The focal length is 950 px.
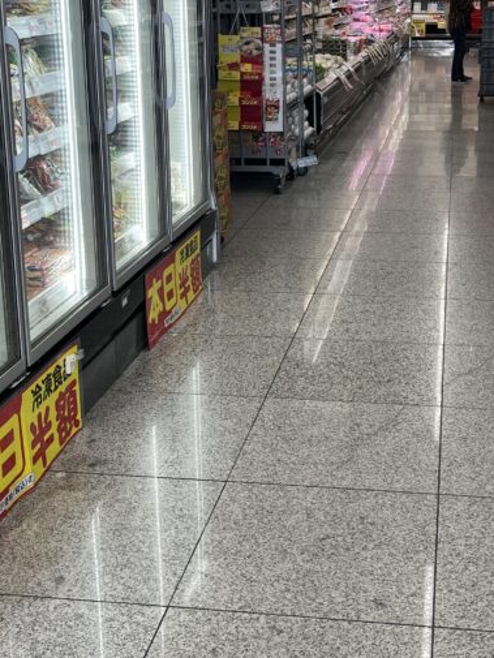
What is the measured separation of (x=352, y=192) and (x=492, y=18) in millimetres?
6859

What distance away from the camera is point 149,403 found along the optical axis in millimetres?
4034

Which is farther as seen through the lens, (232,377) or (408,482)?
(232,377)

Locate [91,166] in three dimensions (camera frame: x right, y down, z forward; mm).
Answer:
(-614, -651, 3811)

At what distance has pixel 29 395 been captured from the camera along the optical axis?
3.30 metres

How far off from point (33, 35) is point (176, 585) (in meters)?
1.92

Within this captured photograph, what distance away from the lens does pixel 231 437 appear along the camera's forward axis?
3.73m

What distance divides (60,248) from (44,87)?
2.16 feet

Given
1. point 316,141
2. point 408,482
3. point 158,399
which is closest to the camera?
point 408,482

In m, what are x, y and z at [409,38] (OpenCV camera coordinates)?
(3.95, -7.06, 22.41)

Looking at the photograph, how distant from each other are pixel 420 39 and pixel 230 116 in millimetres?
18318

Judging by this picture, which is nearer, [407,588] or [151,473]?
[407,588]

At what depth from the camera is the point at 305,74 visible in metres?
8.85

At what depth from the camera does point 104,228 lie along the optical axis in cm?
389

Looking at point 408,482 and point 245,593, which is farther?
point 408,482

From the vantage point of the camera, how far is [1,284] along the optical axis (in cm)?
318

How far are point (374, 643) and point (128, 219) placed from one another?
8.19 ft

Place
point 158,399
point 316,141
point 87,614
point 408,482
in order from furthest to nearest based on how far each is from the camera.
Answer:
1. point 316,141
2. point 158,399
3. point 408,482
4. point 87,614

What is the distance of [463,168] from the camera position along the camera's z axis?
8639mm

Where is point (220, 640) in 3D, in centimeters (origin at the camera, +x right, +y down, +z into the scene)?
(-6, 81, 262)

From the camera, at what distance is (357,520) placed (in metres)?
3.15

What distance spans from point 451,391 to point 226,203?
107 inches

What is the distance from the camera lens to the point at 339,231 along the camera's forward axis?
6.62 meters
